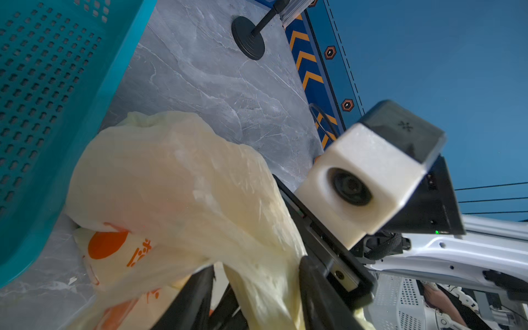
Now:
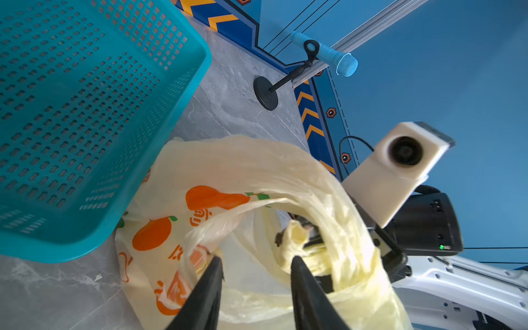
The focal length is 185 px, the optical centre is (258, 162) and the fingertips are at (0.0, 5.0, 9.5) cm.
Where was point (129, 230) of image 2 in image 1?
[84, 234]
